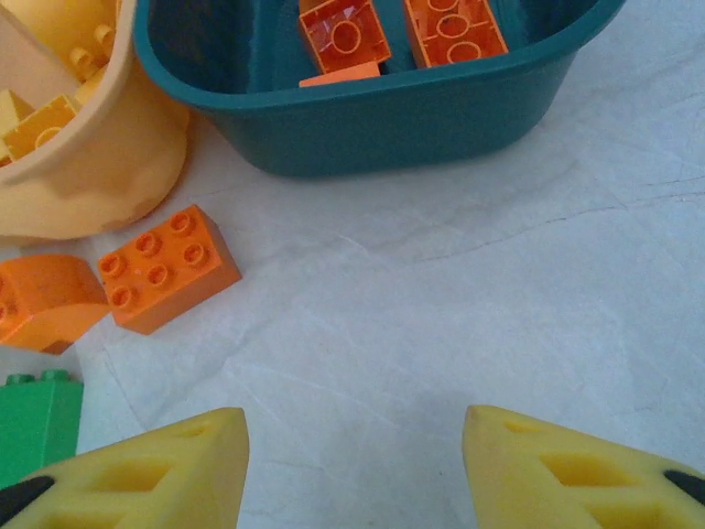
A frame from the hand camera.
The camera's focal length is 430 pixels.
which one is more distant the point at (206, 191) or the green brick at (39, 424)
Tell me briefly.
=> The point at (206, 191) is further.
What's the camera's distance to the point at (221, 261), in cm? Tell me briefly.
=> 16.6cm from the camera.
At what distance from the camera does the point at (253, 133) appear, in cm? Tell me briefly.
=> That's 15.2cm.
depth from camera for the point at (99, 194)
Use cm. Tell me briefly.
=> Its depth is about 16.8cm.
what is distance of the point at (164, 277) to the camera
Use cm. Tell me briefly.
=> 16.3cm.
